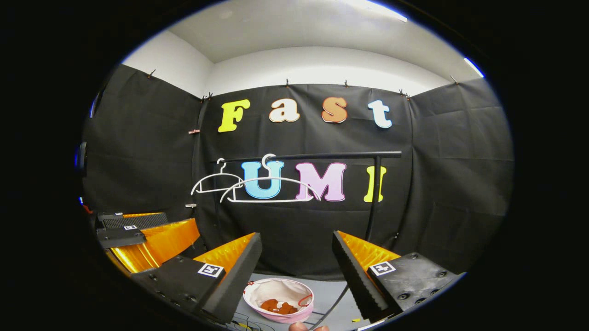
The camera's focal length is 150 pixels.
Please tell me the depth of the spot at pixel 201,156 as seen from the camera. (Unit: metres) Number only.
1.078
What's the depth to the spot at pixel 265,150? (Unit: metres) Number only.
1.060
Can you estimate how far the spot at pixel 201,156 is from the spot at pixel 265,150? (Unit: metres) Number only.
0.587
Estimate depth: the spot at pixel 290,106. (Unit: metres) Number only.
1.053
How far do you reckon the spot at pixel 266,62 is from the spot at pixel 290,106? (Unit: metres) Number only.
0.784
